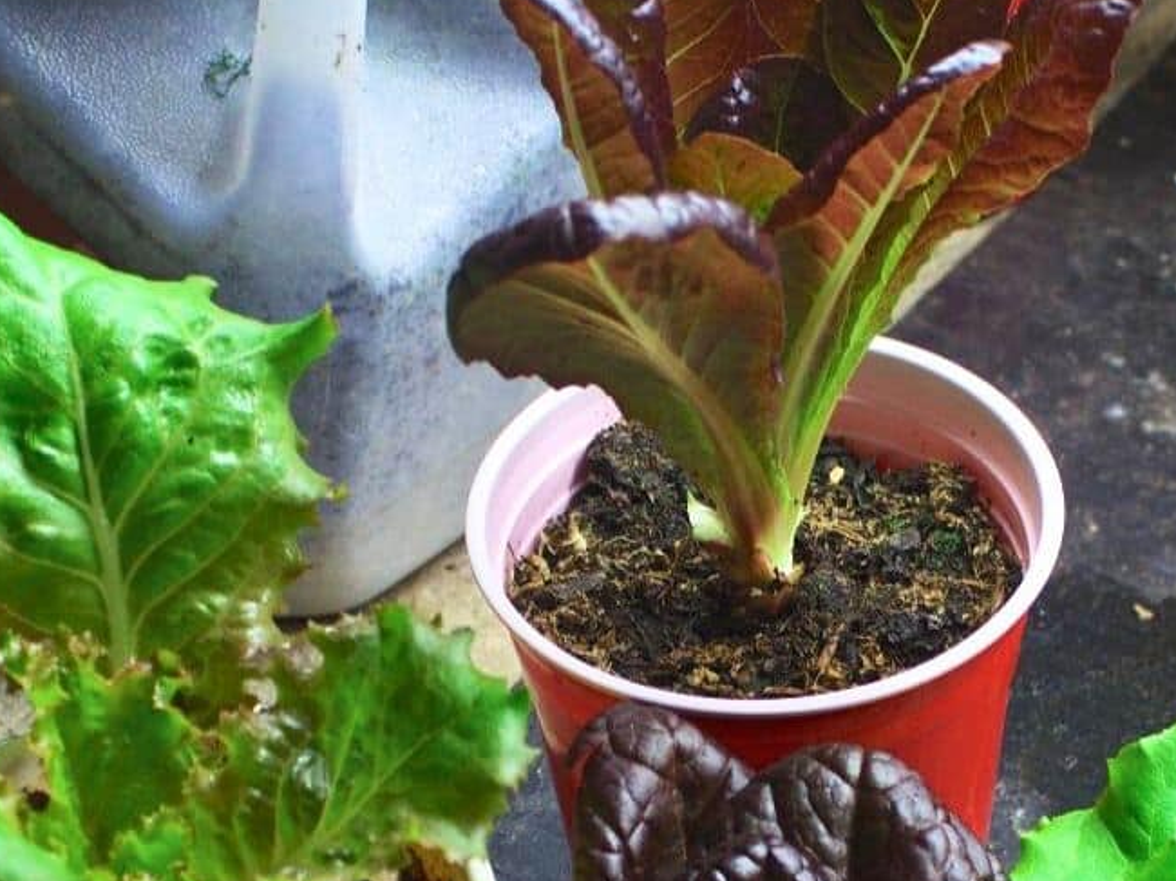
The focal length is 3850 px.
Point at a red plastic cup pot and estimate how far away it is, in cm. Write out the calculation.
Pixel: (869, 710)
Edges: (471, 567), (1039, 585)
Apparent span = sqrt((1039 - 471)^2 + (585 - 567)^2) = 568 px
True span: about 9.7 cm
Distance = focal length * true span / apparent span = 3850 * 9.7 / 568 = 65.7 cm
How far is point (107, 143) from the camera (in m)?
0.741
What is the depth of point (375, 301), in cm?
74.2
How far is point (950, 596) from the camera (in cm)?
64.9
